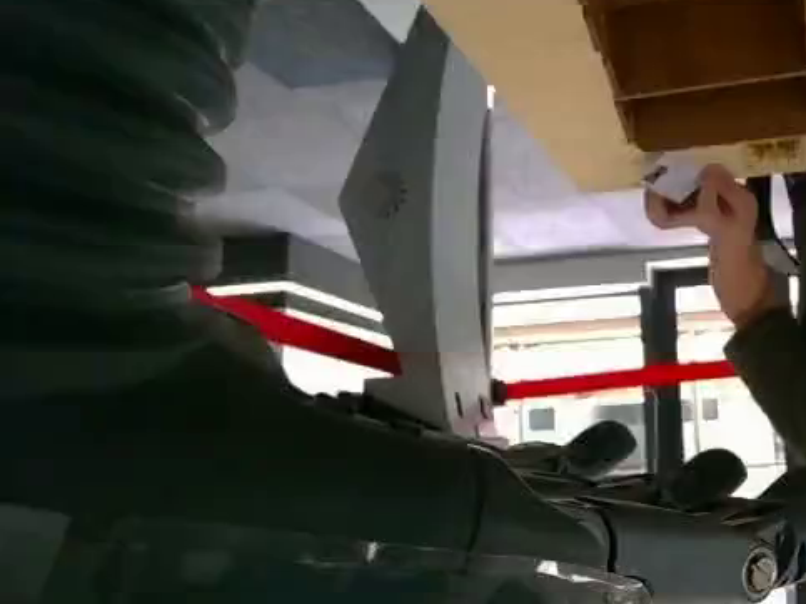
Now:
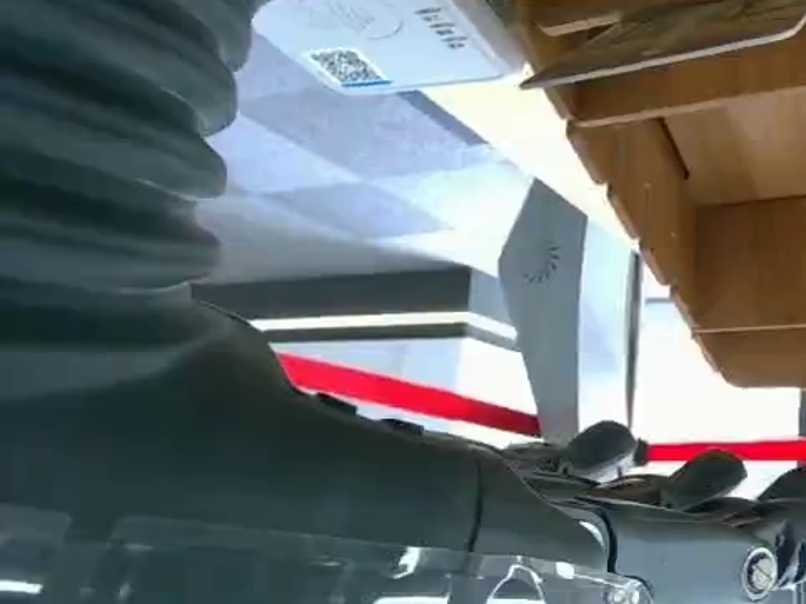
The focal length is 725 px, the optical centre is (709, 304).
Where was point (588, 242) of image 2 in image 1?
[437, 172]
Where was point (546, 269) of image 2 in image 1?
[394, 202]
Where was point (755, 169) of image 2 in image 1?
out of view
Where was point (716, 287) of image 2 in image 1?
[632, 65]
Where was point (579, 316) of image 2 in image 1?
[432, 250]
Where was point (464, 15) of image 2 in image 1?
out of view
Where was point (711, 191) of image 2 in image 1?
out of view
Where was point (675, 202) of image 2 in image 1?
out of view
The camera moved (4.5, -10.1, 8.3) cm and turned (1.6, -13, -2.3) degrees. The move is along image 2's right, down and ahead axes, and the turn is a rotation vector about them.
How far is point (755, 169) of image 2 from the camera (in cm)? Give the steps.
Match in image 1: out of view, so can't triangulate
Depth by eye ≈ 26.6 cm
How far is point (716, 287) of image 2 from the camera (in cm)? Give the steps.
Match in image 1: (632, 65)
Lens distortion: small
Without the rotation = (632, 65) rotated by (-1.6, 13, 2.3) degrees = (806, 87)
Parallax in y = 87 - 287 = -200 px
Pixels from centre = 87 - 304 = -217 px
Depth = (focal length * move down - pixels from centre * move ahead) / parallax = (725 * (-10.1) - (-217) * 8.3) / (-200) = (-7322.5 - (-1801.1)) / (-200) = -5521.4 / (-200) = 27.6 cm
